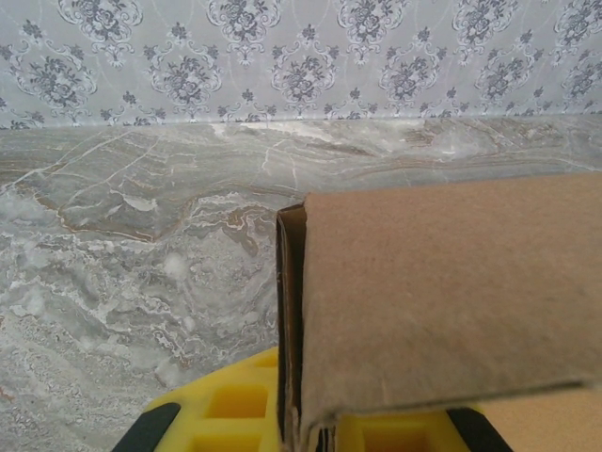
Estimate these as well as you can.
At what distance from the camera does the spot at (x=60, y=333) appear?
23.0 cm
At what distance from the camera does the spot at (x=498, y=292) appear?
6.8 cm
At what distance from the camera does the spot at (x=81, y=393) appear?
21.1 cm
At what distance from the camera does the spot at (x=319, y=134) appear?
37.6 cm
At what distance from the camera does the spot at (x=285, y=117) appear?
40.4 cm
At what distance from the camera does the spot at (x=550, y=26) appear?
37.8 cm
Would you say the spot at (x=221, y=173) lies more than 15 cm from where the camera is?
yep
